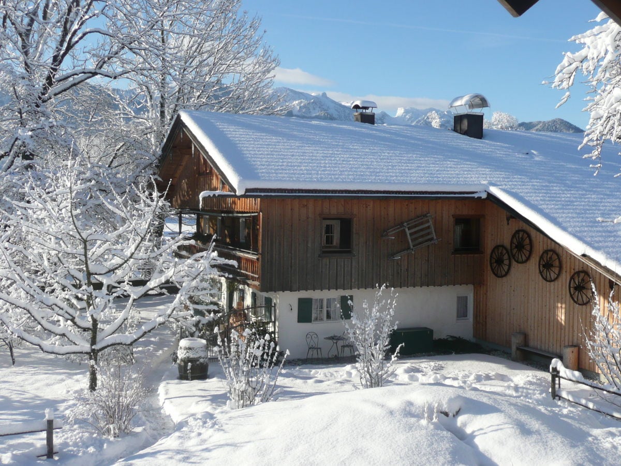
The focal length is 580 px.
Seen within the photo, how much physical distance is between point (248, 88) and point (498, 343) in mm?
19759

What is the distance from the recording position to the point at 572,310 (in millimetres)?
14297

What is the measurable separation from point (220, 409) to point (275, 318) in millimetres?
5392

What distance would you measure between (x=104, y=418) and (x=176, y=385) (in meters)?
2.87

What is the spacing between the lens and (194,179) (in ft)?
66.0

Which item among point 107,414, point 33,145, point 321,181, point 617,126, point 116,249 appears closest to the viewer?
point 617,126

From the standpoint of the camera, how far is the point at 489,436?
711 cm

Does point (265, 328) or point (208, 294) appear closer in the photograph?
point (265, 328)

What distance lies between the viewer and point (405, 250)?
16047 mm

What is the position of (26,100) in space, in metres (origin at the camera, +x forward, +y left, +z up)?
(18.34, 9.03, 4.20)

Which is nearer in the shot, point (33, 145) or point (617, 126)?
point (617, 126)

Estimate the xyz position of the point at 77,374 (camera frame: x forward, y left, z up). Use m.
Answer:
(14.49, 5.85, -3.54)

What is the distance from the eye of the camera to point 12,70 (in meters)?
17.3

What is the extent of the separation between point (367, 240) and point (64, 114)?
14.3 metres

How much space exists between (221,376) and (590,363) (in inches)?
345

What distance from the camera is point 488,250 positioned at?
1720 centimetres

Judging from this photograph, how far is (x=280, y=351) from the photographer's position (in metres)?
15.4

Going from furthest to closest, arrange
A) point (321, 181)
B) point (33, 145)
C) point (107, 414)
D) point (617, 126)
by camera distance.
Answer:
point (33, 145), point (321, 181), point (107, 414), point (617, 126)

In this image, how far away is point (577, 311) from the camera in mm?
14133

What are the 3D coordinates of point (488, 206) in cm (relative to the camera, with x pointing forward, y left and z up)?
(1723, -532, 78)

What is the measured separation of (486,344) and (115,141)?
17.9m

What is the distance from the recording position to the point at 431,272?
54.6ft

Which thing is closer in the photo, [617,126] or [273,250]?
[617,126]
